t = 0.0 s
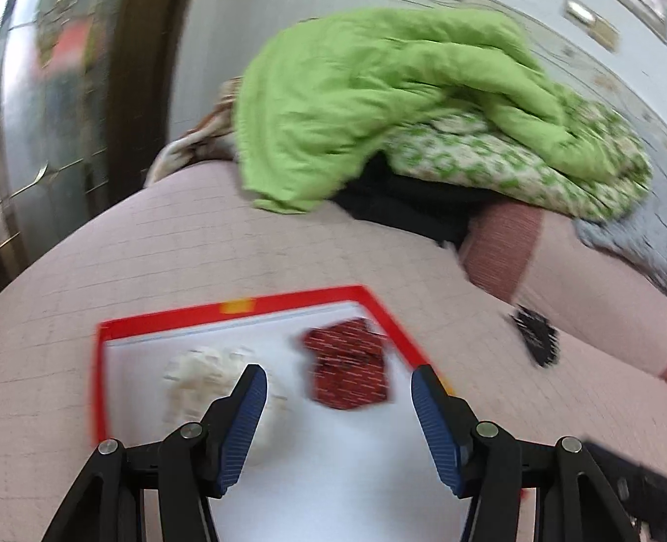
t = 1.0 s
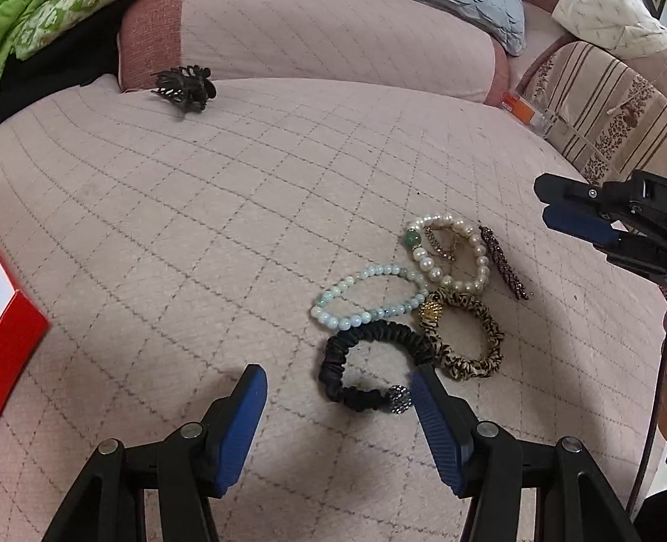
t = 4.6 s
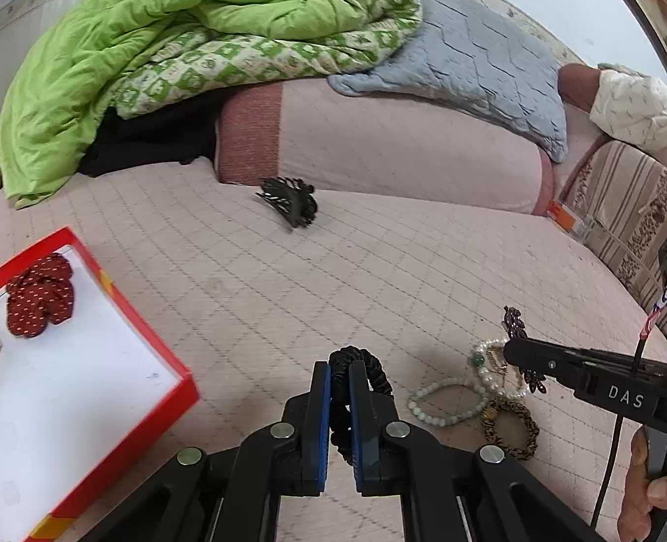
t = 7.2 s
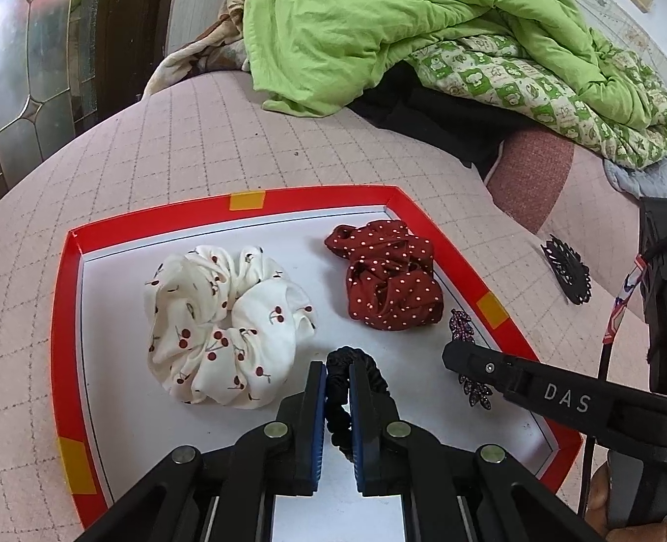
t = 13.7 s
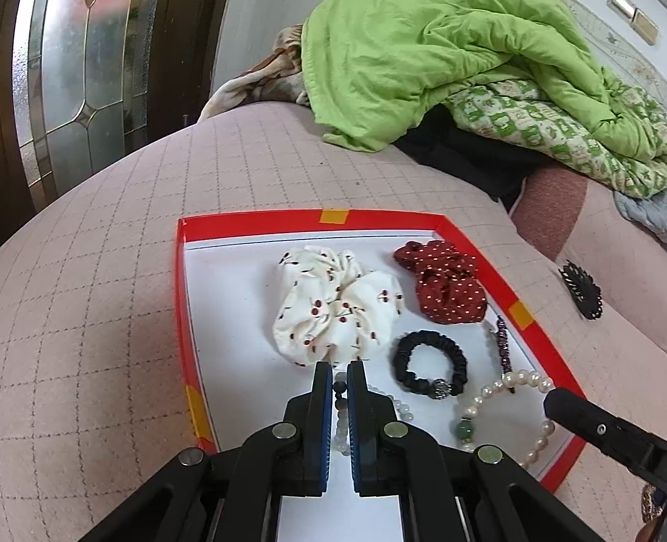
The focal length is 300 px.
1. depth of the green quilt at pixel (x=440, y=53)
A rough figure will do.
Somewhere near 14 inches.
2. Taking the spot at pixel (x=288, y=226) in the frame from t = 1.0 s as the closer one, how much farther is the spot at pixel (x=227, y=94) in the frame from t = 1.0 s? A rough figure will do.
4 inches more distance.
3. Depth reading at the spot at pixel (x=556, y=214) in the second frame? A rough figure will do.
7 inches from the camera.
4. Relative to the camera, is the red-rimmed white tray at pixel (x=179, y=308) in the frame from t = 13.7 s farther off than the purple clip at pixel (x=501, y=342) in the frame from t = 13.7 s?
Nope.
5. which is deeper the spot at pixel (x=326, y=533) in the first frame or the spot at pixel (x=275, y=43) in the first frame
The spot at pixel (x=275, y=43) in the first frame is the farther one.
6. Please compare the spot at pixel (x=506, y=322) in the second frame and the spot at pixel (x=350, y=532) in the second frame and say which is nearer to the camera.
Closer: the spot at pixel (x=350, y=532) in the second frame
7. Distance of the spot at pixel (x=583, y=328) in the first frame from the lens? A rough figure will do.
Estimated at 18 inches.
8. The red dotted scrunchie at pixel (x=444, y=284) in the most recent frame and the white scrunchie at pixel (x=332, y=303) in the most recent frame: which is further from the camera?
The red dotted scrunchie is farther.
